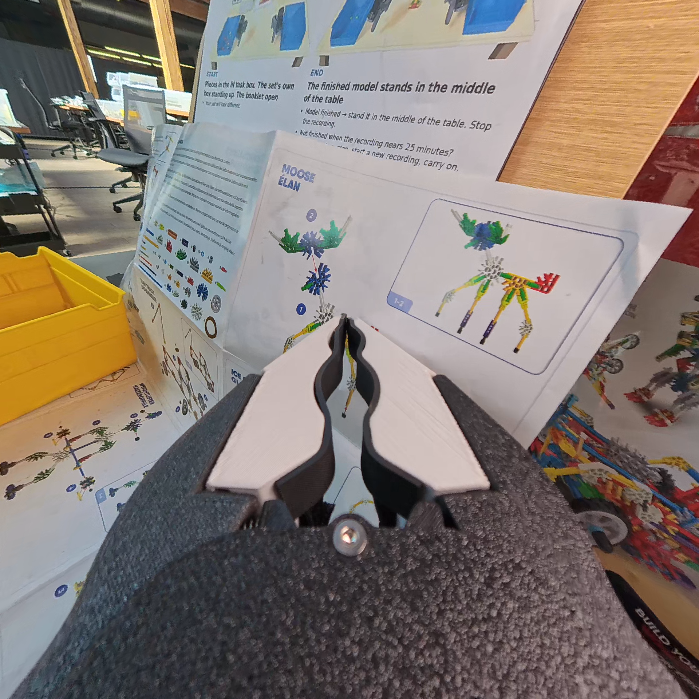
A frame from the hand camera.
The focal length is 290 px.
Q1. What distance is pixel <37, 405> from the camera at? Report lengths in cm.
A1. 31.8

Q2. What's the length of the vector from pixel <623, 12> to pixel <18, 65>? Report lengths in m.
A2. 8.234

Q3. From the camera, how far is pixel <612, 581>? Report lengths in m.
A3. 0.181

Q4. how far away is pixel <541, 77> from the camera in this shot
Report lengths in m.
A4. 0.113

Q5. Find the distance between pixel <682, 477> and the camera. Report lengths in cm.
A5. 15.5

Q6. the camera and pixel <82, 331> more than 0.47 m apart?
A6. no

